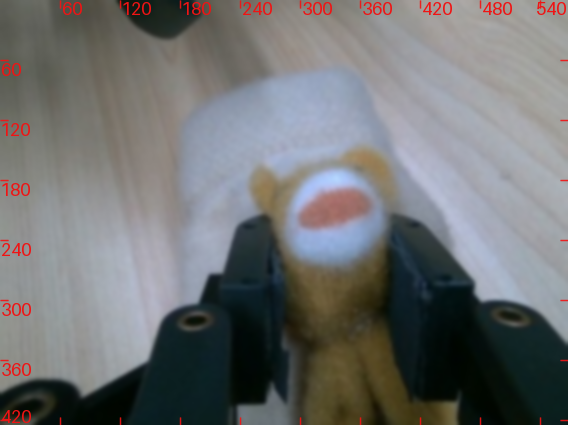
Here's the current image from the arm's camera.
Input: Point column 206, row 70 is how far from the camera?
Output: Approx. 0.222 m
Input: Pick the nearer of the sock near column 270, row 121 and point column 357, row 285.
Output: Point column 357, row 285
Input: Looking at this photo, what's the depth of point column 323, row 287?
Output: Approx. 0.082 m
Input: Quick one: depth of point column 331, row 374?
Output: Approx. 0.082 m
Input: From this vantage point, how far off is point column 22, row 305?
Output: Approx. 0.171 m
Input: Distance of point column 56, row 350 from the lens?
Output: Approx. 0.160 m
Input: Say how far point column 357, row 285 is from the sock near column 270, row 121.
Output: Approx. 0.065 m
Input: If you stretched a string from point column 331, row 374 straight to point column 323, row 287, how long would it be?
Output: Approx. 0.017 m
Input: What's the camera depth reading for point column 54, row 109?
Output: Approx. 0.223 m
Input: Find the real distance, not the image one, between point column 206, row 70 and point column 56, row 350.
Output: Approx. 0.147 m
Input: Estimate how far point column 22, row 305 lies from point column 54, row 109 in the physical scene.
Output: Approx. 0.105 m
